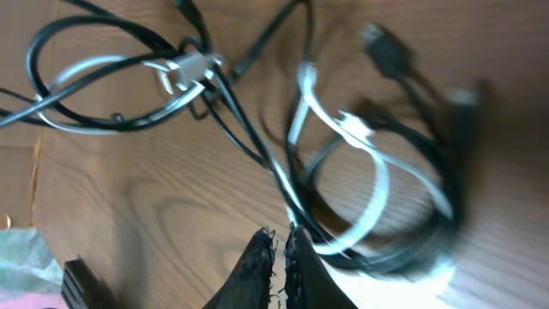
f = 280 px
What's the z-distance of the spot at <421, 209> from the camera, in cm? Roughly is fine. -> 16 centimetres.
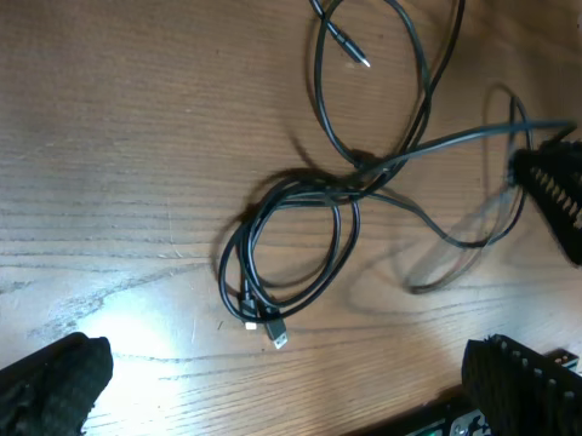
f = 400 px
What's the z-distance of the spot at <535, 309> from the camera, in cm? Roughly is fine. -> 52 centimetres.
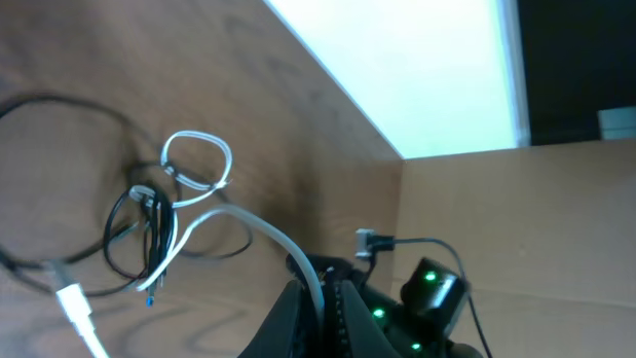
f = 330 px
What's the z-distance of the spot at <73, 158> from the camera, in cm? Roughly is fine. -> 35 centimetres.
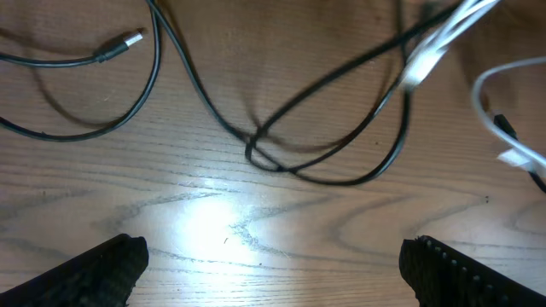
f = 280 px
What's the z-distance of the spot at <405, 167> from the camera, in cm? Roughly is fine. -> 28 centimetres.
